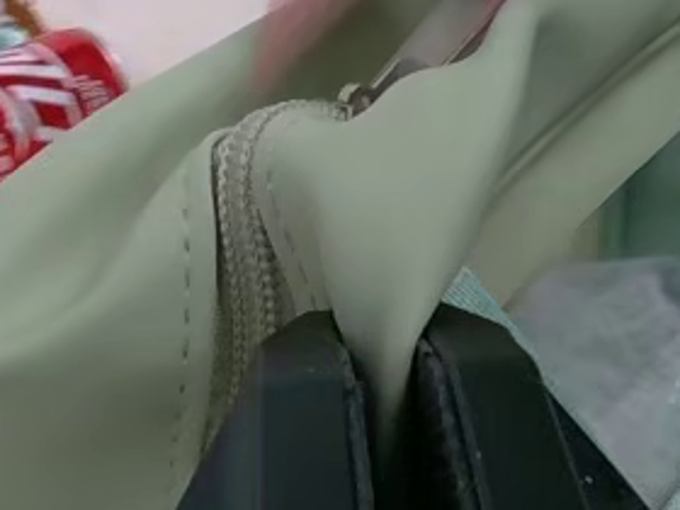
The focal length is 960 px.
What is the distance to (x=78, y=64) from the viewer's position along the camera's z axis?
384mm

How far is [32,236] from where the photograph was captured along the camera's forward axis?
11.8 centimetres

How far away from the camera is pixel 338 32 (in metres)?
0.139

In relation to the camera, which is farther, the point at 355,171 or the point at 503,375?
the point at 355,171

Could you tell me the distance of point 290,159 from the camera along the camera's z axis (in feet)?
0.337

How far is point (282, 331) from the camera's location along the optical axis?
0.088m

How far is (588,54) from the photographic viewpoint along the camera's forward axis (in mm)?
126

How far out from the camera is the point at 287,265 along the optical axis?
101mm

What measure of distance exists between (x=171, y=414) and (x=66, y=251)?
1.04 inches

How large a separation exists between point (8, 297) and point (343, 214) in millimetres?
44

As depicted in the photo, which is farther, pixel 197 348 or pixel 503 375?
pixel 197 348

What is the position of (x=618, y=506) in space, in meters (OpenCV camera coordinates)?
(0.019, 0.017, 0.066)

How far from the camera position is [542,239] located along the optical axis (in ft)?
0.425

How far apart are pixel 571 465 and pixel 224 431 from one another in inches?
0.99

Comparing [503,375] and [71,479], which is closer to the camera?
[503,375]

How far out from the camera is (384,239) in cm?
9.1

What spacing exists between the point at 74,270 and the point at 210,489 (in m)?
0.056

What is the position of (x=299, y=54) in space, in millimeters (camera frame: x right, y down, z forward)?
(-6, -29, 138)

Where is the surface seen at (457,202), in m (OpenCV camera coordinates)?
(0.011, -0.005, 0.093)

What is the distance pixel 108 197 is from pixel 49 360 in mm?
25

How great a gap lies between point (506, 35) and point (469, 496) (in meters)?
0.064
